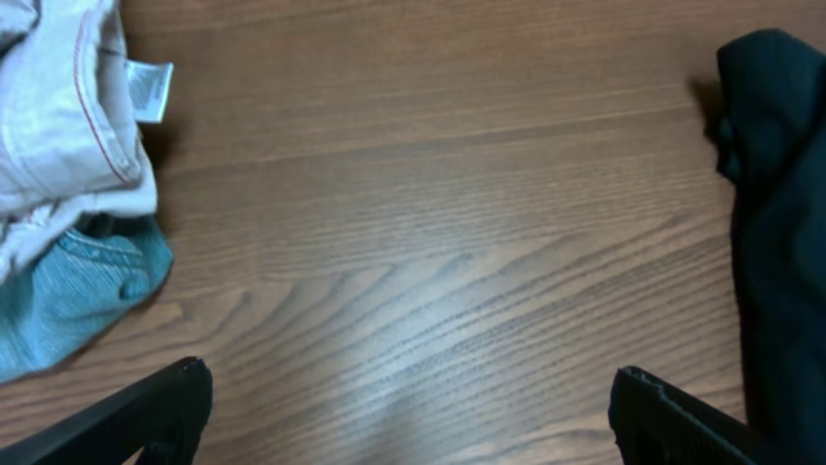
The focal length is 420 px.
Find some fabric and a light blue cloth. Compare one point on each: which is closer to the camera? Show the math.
Fabric: at (772, 69), depth ≈ 31.6 cm
Light blue cloth: at (98, 273), depth ≈ 19.9 cm
Compare the depths: 19.9 < 31.6
Closer to the camera: light blue cloth
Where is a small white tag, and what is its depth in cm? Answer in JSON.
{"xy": [147, 76], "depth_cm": 23.2}
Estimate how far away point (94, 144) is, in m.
0.185
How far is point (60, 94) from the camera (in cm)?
18.1
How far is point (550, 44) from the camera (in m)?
0.373
